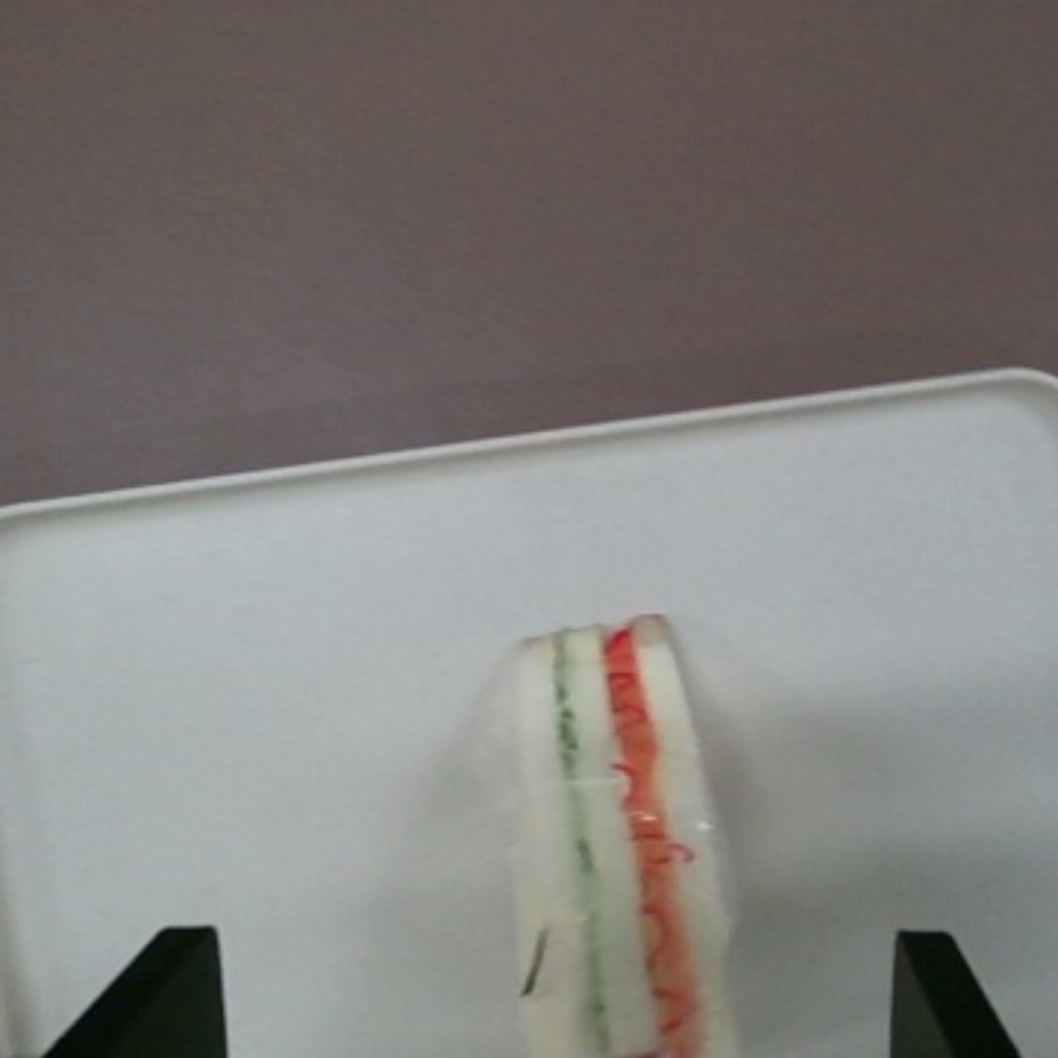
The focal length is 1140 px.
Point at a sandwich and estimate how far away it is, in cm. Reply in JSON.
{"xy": [621, 877], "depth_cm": 30.8}
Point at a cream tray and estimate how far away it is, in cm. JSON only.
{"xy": [233, 715], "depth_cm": 35.7}
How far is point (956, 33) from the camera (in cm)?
37.3
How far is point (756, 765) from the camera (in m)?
0.37
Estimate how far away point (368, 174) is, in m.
0.36
